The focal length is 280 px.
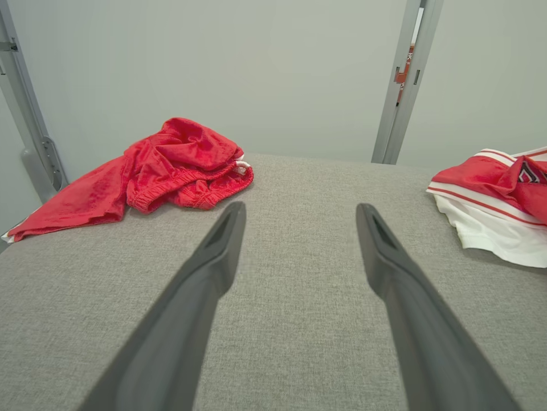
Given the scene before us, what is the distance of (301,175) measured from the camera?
1.369 ft

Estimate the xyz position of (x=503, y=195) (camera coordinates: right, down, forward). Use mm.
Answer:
(250, -11, 281)

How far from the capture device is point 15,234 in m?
0.33

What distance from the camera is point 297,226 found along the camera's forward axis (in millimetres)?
308

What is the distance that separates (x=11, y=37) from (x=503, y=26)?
1.20 m

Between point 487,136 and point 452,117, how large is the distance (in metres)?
0.12

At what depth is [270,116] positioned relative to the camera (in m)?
0.75

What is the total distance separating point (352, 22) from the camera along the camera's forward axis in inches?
24.11

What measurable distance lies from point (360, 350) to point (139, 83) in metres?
0.80

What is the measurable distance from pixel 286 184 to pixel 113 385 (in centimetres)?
34.3

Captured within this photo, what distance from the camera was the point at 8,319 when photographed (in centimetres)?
22.3

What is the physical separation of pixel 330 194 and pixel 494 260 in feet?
0.63

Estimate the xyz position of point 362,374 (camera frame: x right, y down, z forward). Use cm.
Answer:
(6.2, 11.8, 19.0)

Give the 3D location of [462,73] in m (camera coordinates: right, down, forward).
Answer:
(0.470, -0.328, 0.640)

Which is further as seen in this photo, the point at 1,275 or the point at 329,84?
the point at 329,84

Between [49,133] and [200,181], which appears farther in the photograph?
[49,133]

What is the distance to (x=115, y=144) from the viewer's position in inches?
32.90

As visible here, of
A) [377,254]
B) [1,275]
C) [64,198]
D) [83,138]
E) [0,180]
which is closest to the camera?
[377,254]

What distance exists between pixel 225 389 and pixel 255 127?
675mm

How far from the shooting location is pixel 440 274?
0.26 m

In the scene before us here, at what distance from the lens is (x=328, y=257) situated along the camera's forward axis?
0.27 meters

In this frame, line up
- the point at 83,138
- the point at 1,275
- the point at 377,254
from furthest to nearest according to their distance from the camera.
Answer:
1. the point at 83,138
2. the point at 1,275
3. the point at 377,254

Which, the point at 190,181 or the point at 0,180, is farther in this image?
the point at 0,180
